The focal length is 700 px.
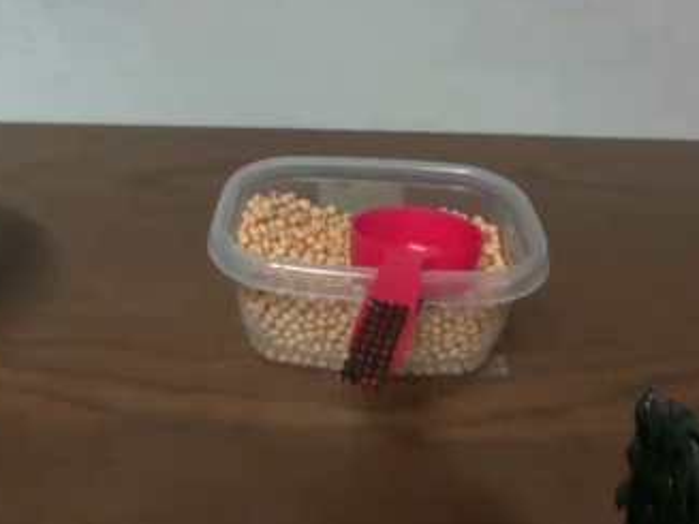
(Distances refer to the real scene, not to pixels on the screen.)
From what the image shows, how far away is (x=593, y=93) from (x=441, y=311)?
377 millimetres

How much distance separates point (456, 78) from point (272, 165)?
0.268 metres

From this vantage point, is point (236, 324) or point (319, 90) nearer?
point (236, 324)

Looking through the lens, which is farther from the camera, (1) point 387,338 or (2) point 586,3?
(2) point 586,3

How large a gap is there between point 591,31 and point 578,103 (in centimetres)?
6.2

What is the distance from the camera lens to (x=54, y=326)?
1.210ft

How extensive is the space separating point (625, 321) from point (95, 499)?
296mm

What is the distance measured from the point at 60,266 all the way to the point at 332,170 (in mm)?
180

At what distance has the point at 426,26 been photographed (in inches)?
22.45

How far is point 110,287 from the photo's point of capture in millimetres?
402

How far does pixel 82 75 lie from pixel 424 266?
1.274 ft

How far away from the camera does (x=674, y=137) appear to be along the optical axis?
25.19 inches

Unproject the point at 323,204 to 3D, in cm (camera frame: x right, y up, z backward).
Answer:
(-1.5, 3.3, -39.5)

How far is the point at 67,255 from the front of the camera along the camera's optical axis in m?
0.428

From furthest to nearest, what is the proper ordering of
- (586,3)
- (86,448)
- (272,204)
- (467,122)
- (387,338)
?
(467,122)
(586,3)
(272,204)
(86,448)
(387,338)

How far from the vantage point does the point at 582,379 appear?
1.199ft

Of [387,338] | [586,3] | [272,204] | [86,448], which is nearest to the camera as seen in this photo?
[387,338]

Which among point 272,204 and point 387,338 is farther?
point 272,204

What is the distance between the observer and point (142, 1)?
1.779 ft

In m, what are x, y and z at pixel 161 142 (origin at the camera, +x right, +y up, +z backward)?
(-0.161, 0.102, -0.575)

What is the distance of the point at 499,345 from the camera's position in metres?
0.384

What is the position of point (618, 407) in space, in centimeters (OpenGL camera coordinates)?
(12.8, -6.9, -35.1)

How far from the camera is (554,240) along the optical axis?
0.481 metres
